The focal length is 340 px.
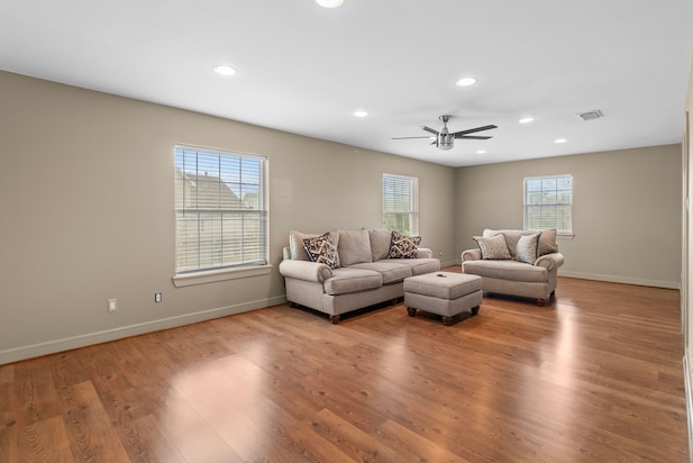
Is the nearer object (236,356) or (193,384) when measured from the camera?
(193,384)

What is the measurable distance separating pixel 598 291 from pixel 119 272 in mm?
6770

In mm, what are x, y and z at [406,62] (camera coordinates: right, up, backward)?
(490, 1388, -2814)

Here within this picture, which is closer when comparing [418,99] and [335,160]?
[418,99]

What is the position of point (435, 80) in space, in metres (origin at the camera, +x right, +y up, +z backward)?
(0.82, 1.39, -3.16)

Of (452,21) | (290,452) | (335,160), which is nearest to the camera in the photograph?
(290,452)

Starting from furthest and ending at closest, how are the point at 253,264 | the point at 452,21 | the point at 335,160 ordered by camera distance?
the point at 335,160
the point at 253,264
the point at 452,21

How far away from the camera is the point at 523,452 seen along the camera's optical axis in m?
1.78

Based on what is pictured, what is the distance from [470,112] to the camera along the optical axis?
13.5 ft

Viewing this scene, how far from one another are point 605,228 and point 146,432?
299 inches

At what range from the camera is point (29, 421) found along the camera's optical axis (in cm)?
211

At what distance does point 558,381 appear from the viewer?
8.36 feet

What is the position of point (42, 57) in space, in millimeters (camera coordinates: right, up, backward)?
(-2400, 1369, -2718)

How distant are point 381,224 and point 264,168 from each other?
8.71ft

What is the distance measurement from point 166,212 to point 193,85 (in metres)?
1.43

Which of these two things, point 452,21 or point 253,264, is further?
point 253,264

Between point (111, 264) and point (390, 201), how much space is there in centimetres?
478

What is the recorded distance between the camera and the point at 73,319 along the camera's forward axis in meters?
3.28

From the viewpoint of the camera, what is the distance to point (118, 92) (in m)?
3.43

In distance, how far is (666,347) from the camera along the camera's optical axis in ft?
10.4

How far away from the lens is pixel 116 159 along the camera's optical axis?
350cm

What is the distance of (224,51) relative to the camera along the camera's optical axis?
263cm

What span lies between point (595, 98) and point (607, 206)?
146 inches
